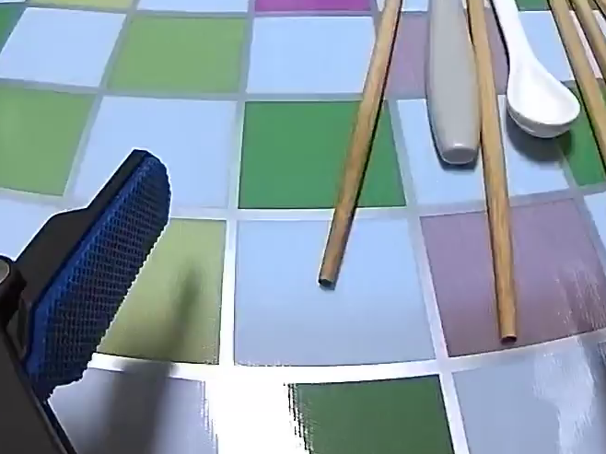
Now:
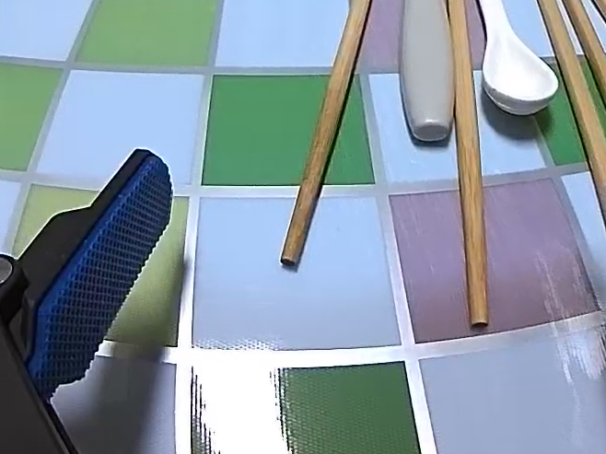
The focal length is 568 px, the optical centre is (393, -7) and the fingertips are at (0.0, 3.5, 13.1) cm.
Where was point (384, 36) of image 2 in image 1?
[410, 62]
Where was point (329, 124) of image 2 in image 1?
[360, 149]
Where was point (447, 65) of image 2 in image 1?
[472, 90]
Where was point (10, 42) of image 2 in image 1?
[40, 68]
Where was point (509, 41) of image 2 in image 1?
[531, 66]
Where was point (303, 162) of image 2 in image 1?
[337, 185]
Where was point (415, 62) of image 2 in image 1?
[441, 87]
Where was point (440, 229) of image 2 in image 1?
[470, 249]
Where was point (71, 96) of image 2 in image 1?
[104, 122]
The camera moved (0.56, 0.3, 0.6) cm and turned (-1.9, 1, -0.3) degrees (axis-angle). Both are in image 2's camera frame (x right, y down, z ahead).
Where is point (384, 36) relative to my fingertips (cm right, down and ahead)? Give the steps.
Match in image 1: (410, 62)
Lens distortion: small
Corrected for the turn = (410, 62) rotated by (1.9, -1, 0.3) degrees = (400, 43)
Parallax in x = 400 - 384 = 16 px
Pixels from centre = 400 - 393 = 7 px
Depth = (focal length * move right - pixels from centre * move ahead) / parallax = (568 * 0.56 - 7 * 0.6) / 16 = (318.08 - 4.2) / 16 = 313.88 / 16 = 19.6 cm
Right of the camera = (x - centre x) * depth / focal length = (384 - 393) * 19.6 / 568 = -0.3 cm
Down from the camera = (y - centre y) * depth / focal length = (36 - (-7)) * 19.6 / 568 = 1.5 cm
From the fingertips = (right, down, depth) - fingertips = (-0.3, 1.5, 19.6) - (0.0, 3.5, 13.1) = (-0.3, -2.0, 6.5) cm
Would the fingertips close on that exact spot? no
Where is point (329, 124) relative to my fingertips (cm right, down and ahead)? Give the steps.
Match in image 1: (360, 149)
Lens distortion: small
Corrected for the turn = (360, 149) rotated by (1.9, -1, 0.3) degrees = (350, 129)
Parallax in x = 350 - 329 = 21 px
Pixels from centre = 350 - 393 = -43 px
Depth = (focal length * move right - pixels from centre * move ahead) / parallax = (568 * 0.56 - (-43) * 0.6) / 21 = (318.08 - (-25.8)) / 21 = 343.88 / 21 = 16.4 cm
Right of the camera = (x - centre x) * depth / focal length = (329 - 393) * 16.4 / 568 = -1.8 cm
Down from the camera = (y - centre y) * depth / focal length = (124 - (-7)) * 16.4 / 568 = 3.8 cm
From the fingertips = (right, down, depth) - fingertips = (-1.8, 3.8, 16.4) - (0.0, 3.5, 13.1) = (-1.8, 0.3, 3.3) cm
Would the fingertips close on that exact spot? no
